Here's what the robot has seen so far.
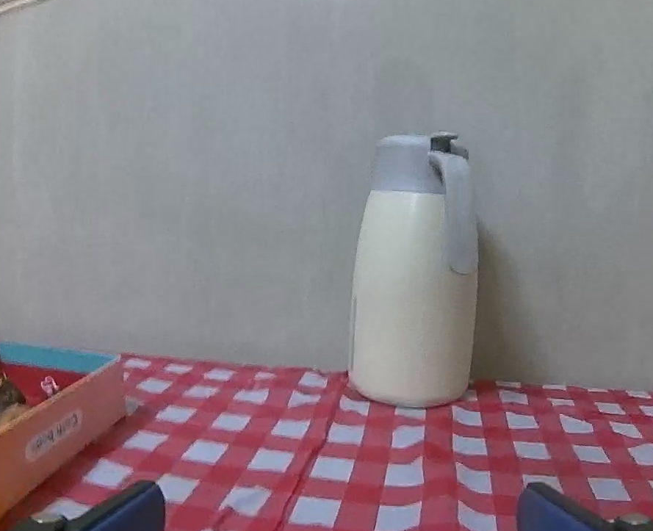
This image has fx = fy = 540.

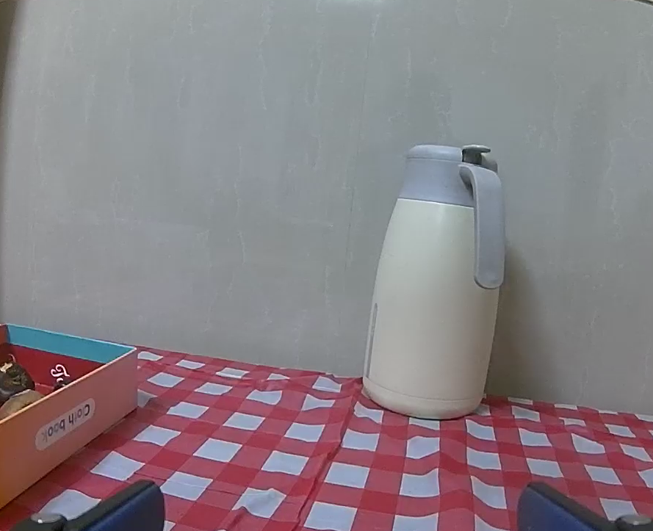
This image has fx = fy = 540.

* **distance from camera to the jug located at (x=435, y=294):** 508mm.
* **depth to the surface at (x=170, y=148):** 696mm.
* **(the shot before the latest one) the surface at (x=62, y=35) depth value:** 705mm.
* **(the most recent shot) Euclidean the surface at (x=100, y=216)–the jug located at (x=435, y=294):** 480mm.
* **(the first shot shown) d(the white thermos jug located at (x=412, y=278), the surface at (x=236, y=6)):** 430mm.
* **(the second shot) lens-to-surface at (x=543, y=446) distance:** 468mm.
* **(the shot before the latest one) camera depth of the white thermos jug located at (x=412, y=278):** 513mm.
